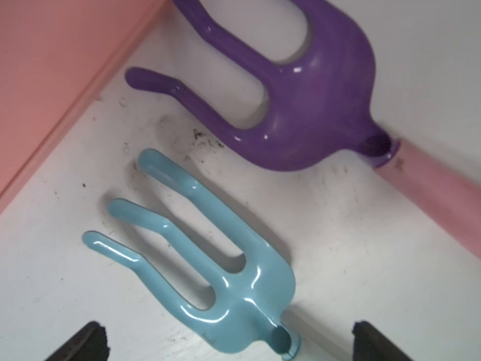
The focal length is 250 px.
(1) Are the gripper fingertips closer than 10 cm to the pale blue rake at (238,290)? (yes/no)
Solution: Yes.
